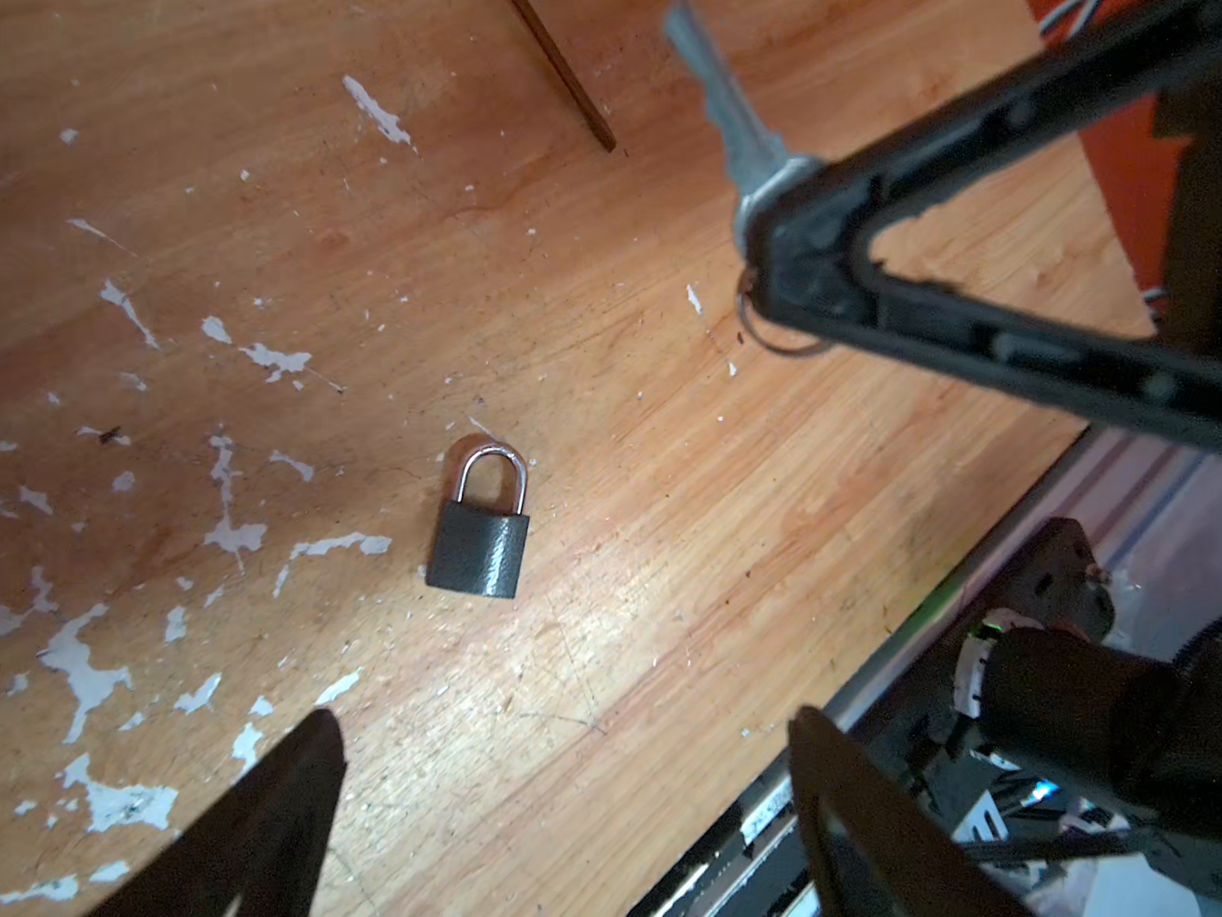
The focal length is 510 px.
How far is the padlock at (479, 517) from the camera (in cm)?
18.2
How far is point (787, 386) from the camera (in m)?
0.24
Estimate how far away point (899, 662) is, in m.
0.25
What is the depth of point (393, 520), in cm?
18.3
